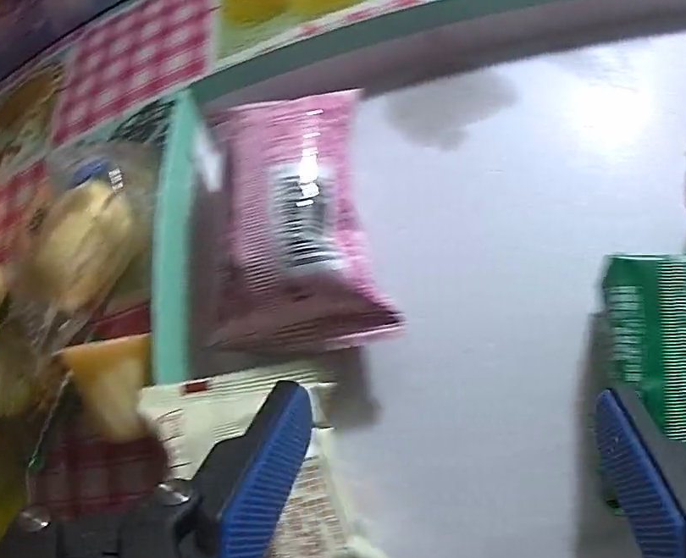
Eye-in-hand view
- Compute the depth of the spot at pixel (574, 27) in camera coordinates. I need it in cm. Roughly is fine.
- Around 20 cm.
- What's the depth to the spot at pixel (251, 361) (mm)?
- Around 191 mm.
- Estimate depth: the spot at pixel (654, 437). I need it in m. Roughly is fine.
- Around 0.08 m.
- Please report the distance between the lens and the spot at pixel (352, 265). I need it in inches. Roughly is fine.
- Around 6 in.
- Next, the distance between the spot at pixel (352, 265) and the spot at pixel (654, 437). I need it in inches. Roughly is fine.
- Around 4 in.
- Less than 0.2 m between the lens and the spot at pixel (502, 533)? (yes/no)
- Yes.
